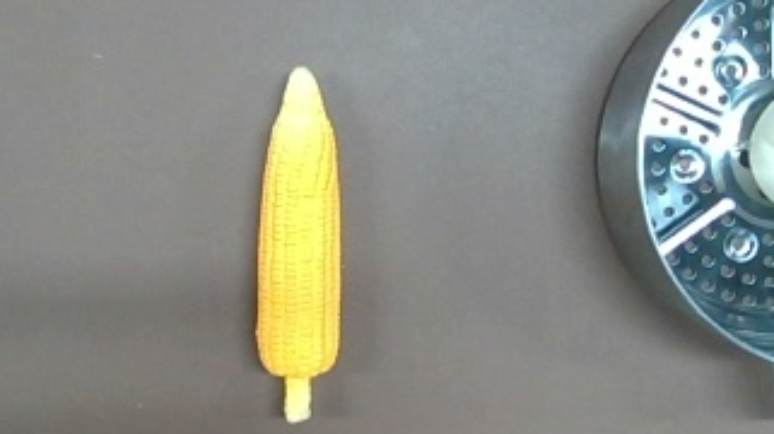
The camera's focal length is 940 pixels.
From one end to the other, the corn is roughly 20.6 cm.
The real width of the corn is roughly 4.5 cm.
